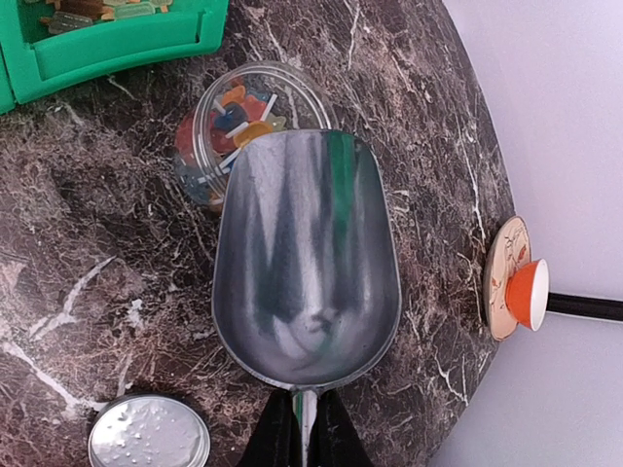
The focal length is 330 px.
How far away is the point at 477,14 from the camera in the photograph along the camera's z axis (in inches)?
15.06

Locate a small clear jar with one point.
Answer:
(200, 146)

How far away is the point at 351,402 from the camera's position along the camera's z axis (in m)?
0.29

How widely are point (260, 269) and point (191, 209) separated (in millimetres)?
120

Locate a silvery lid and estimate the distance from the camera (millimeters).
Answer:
(148, 433), 179 millimeters

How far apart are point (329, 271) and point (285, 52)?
0.21 meters

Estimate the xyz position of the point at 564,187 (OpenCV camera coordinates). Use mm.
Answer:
(448, -80, 447)

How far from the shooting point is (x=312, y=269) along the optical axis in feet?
0.32

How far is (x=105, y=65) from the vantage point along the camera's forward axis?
13.4cm

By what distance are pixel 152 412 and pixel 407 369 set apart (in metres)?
0.27

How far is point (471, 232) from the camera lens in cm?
40.9

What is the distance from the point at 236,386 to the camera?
0.22 meters

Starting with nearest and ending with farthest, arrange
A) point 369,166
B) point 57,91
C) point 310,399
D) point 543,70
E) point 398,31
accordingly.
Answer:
point 310,399
point 369,166
point 57,91
point 398,31
point 543,70

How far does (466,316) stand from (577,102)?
0.36 meters

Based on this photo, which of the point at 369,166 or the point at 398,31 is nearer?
the point at 369,166

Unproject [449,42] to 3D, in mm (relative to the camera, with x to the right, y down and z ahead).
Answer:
(205, -268, 383)

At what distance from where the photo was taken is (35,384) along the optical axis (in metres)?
0.14

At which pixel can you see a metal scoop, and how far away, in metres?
(307, 263), 0.097 metres

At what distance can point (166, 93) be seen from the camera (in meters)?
0.19
